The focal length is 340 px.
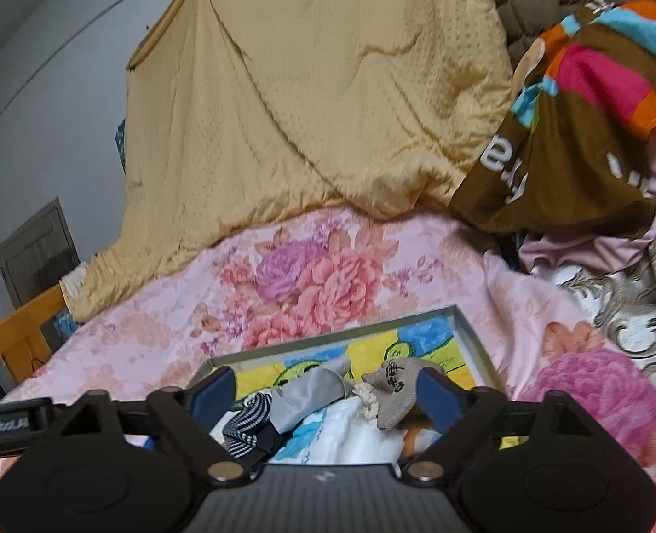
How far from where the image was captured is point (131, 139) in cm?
100.6

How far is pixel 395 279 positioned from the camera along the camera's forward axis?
0.528 metres

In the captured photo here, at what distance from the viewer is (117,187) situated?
47.26 inches

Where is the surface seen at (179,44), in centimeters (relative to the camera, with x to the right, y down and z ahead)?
(-51.4, -78.9, 93.0)

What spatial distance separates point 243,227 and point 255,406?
0.477 meters

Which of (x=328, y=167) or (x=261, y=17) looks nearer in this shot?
(x=328, y=167)

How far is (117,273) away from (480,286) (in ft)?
2.609

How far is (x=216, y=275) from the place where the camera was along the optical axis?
2.058 feet

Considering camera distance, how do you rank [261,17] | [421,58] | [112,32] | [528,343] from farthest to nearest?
[112,32]
[261,17]
[421,58]
[528,343]

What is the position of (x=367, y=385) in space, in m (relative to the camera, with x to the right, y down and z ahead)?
(0.032, 0.096, 0.264)

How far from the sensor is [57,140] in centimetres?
115.8

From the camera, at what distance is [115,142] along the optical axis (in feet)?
3.741

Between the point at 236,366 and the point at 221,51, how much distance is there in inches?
36.47

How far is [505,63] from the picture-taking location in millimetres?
481

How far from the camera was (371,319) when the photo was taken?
49.0cm

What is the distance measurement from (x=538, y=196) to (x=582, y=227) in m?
0.075

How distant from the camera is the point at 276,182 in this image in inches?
27.98

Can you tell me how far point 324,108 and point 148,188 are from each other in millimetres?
603

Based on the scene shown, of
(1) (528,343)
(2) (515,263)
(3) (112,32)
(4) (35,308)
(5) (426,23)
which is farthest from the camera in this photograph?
(3) (112,32)

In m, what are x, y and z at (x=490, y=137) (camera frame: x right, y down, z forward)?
(0.275, -0.224, 0.507)

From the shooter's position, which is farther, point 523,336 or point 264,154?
point 264,154

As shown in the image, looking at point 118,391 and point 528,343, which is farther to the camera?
point 118,391

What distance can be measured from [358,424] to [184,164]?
0.838 m
